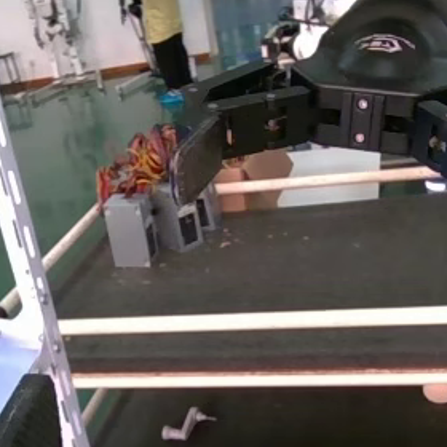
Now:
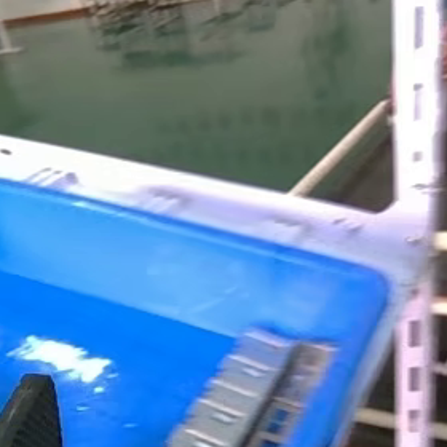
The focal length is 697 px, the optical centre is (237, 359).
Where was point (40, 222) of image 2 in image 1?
out of view
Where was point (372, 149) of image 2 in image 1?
[92, 246]
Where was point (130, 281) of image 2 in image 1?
out of view
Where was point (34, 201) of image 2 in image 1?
out of view
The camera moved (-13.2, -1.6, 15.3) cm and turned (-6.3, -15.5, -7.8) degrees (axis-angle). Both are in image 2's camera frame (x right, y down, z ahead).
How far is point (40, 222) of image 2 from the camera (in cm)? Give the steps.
In image 1: out of view, so can't triangulate
Depth ≈ 48.2 cm
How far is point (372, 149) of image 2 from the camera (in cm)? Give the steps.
In image 1: (92, 246)
Lens distortion: small
Corrected for the turn = (92, 246) rotated by (6.3, 15.5, 7.8) degrees = (303, 162)
Shift in x = 303 - 372 = -69 px
Pixels from centre = 303 - 237 = 66 px
Depth = (focal length · move right - pixels from centre · move ahead) / shift = (697 · (-13.2) - 66 · 15.3) / (-69) = (-9200.4 - 1009.8) / (-69) = -10210.2 / (-69) = 148.0 cm
